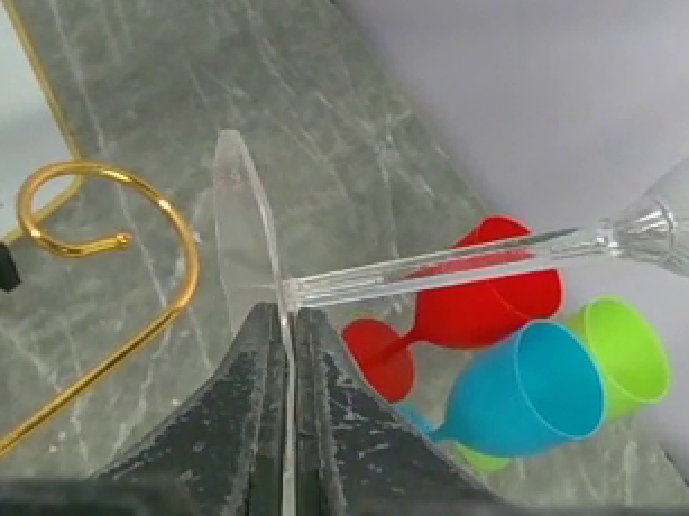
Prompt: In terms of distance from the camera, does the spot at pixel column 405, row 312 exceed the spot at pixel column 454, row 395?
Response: yes

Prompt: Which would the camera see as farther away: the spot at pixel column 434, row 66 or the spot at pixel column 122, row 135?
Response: the spot at pixel column 434, row 66

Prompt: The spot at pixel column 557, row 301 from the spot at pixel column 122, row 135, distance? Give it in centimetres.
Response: 35.8cm

